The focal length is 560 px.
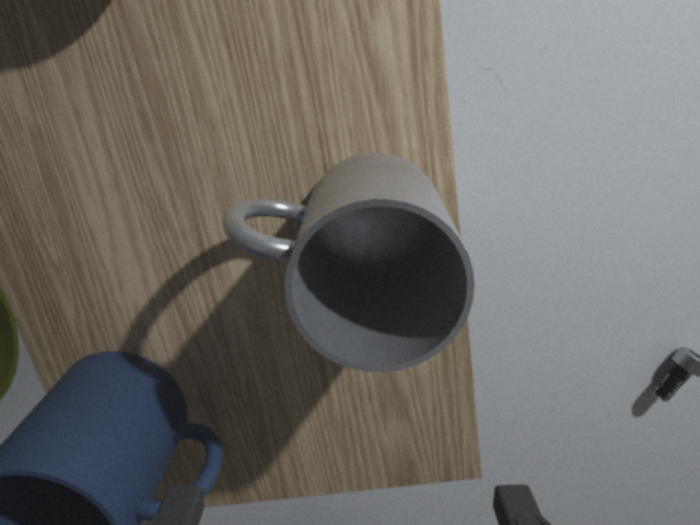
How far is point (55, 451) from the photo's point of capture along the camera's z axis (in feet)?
0.91

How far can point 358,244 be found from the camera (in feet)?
1.08

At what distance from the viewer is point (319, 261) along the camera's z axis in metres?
0.32

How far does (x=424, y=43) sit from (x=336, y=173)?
0.08 metres

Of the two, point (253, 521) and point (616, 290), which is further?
point (253, 521)

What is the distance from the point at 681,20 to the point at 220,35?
0.781 ft

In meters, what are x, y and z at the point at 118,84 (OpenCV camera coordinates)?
(-0.125, -0.096, 0.302)

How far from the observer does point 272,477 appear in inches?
15.73

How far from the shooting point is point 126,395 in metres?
0.33

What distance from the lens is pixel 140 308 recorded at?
1.155 ft

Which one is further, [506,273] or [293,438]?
[293,438]

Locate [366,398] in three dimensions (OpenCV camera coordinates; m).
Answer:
(0.011, 0.091, 0.373)

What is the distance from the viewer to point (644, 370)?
362mm

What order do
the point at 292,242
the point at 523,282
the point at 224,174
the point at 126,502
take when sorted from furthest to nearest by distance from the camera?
the point at 523,282 → the point at 224,174 → the point at 126,502 → the point at 292,242

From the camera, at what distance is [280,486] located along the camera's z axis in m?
0.40

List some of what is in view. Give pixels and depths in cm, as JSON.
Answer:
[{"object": "mug", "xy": [368, 264], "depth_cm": 33.4}, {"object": "bolt", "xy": [678, 373], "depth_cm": 34.9}]

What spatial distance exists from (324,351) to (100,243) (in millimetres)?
174

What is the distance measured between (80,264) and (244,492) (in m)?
0.20
